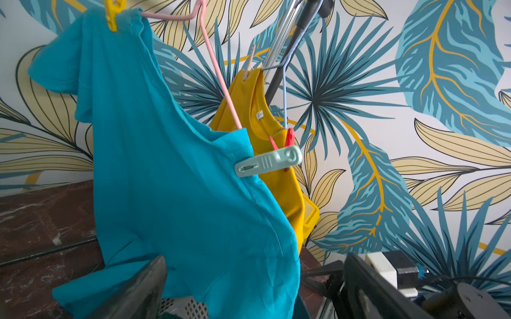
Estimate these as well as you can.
Measured against the claw, the turquoise shirt at (171, 165) lies left.
Along the tool axis, the turquoise shirt at (171, 165) sits beyond the tool tip by 146 millimetres.
